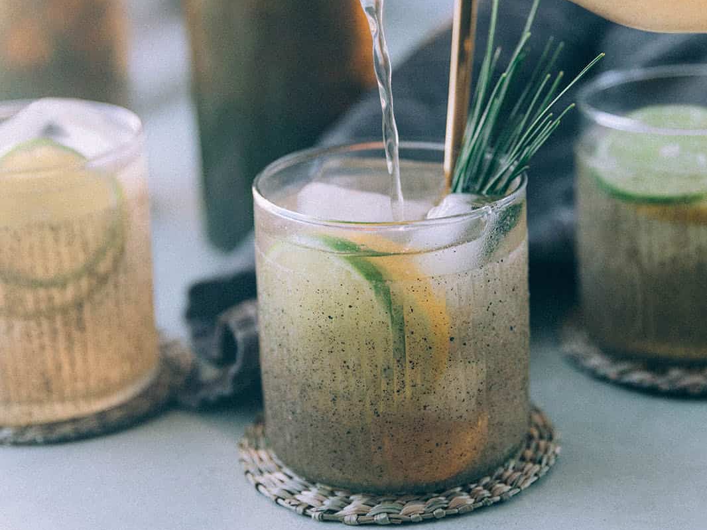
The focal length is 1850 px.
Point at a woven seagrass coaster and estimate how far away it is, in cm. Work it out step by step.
Pixel: (397, 505)
Edge pixels: (260, 491), (552, 463)
Span in the image = √((552 - 260)² + (491 - 463)²) = 293 px
Actual span ≈ 8.6 cm
Distance = focal length × actual span / span in the image = 1850 × 8.6 / 293 = 54.3 cm
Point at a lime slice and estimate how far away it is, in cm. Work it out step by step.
Pixel: (370, 302)
Edge pixels: (280, 243), (446, 356)
Span in the image = √((446 - 280)² + (356 - 243)²) = 201 px
Actual span ≈ 5.6 cm
Distance = focal length × actual span / span in the image = 1850 × 5.6 / 201 = 51.5 cm
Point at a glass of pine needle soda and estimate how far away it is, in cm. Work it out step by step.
Pixel: (388, 322)
Edge pixels: (346, 148), (430, 489)
Span in the image = √((430 - 346)² + (489 - 148)²) = 351 px
Actual span ≈ 10.0 cm
Distance = focal length × actual span / span in the image = 1850 × 10.0 / 351 = 52.7 cm
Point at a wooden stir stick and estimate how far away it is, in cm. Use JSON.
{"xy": [459, 79], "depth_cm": 55.8}
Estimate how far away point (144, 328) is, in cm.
60.0
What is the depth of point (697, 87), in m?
0.642
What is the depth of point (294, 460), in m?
0.548
